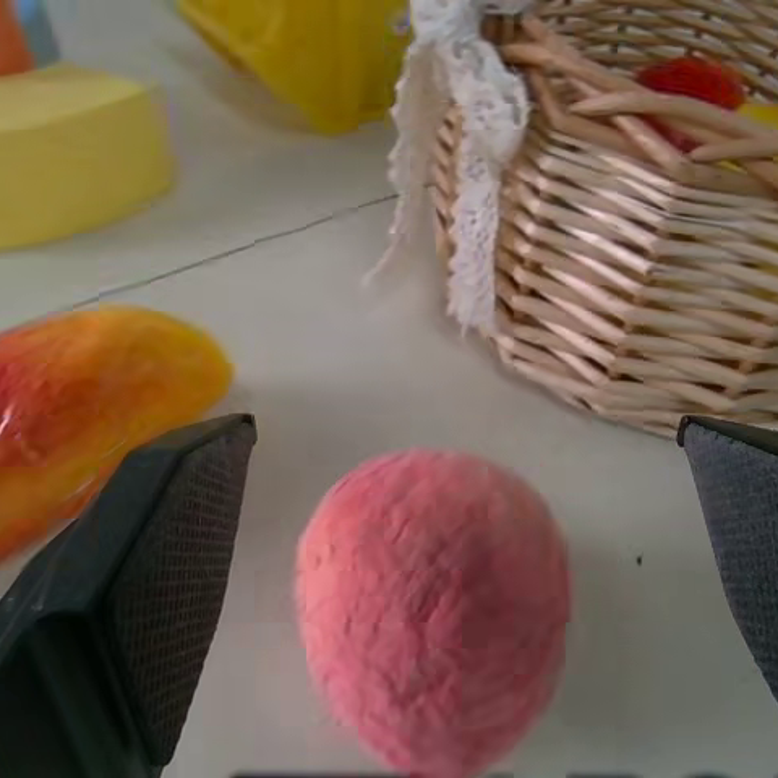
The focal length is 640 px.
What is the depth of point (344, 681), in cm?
11.3
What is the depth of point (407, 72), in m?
0.19
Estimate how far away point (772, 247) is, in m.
0.16
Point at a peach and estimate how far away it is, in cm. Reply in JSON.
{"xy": [433, 608], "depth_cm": 10.9}
